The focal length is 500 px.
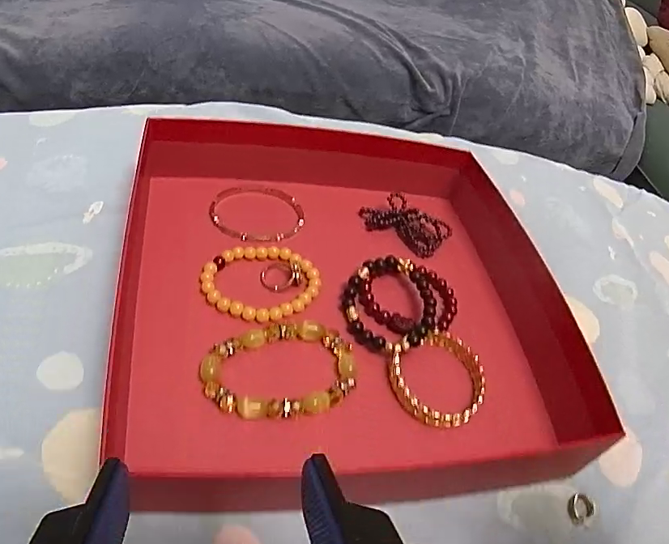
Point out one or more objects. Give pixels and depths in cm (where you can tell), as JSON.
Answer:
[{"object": "dark beaded bow", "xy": [406, 223], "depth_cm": 34.9}, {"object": "yellow bead bracelet", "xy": [257, 294]}, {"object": "dark red bead bracelet", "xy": [399, 300]}, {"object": "gold chain bracelet", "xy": [436, 378]}, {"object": "chunky amber bracelet", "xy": [278, 381]}, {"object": "red tray", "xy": [362, 478], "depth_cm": 17.4}]

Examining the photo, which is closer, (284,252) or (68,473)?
(68,473)

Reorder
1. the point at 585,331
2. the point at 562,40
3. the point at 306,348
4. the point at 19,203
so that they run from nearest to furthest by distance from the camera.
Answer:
the point at 306,348
the point at 19,203
the point at 585,331
the point at 562,40

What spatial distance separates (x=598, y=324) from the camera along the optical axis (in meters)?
0.351

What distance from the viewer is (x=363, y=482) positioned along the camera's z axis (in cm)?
17.7

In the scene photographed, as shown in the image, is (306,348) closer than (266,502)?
No

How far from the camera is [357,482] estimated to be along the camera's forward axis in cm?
17.6

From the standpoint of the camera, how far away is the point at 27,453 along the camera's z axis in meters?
0.178

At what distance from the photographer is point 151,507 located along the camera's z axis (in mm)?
170

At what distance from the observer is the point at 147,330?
0.796 feet

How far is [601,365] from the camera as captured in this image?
0.320 meters

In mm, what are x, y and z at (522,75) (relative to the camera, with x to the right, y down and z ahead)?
(422, -422, 965)

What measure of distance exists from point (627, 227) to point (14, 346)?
1.885 ft

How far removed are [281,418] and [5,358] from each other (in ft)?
0.472

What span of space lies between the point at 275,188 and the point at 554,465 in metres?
0.255

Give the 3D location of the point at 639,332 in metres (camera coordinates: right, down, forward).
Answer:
(0.262, 0.039, 0.363)

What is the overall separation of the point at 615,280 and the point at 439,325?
0.226 meters

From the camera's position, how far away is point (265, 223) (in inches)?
12.80
